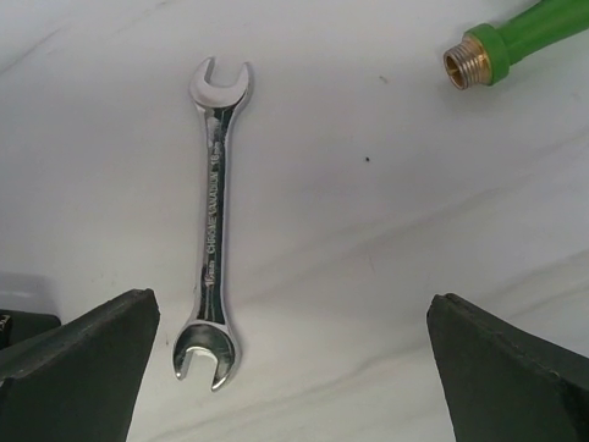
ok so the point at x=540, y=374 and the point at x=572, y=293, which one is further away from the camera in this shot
point at x=572, y=293
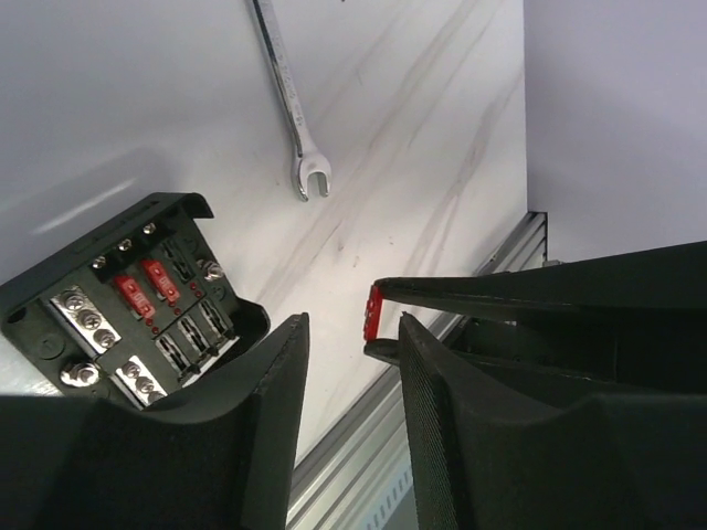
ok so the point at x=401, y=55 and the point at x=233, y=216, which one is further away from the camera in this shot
point at x=401, y=55
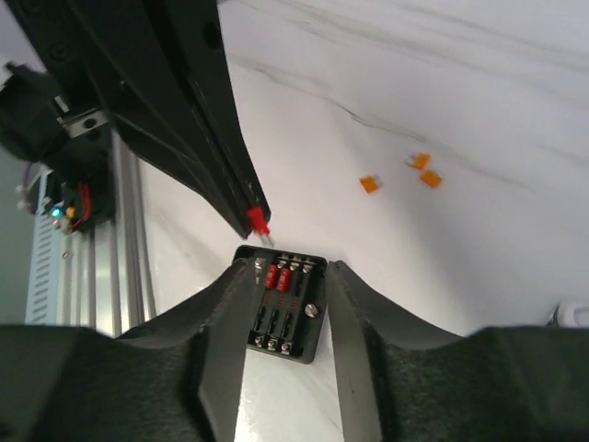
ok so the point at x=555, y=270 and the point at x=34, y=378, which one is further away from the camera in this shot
point at x=555, y=270
